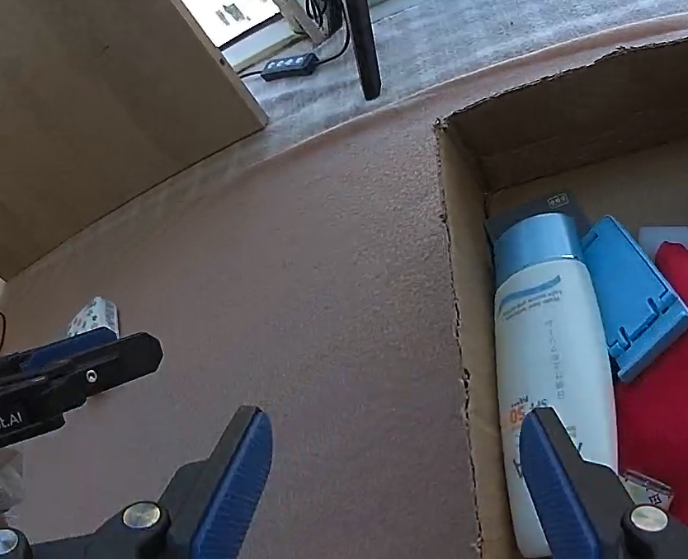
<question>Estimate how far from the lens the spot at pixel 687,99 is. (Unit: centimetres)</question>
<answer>~21.2 centimetres</answer>
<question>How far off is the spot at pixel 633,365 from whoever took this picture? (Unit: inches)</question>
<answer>~6.4 inches</answer>
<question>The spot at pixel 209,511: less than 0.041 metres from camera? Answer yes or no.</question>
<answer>no</answer>
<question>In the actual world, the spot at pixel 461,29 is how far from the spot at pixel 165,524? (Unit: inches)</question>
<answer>~16.5 inches</answer>
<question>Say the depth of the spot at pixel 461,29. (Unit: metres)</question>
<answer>~0.384 metres</answer>
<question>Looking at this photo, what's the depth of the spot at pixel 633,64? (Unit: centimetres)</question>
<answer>~20.4 centimetres</answer>
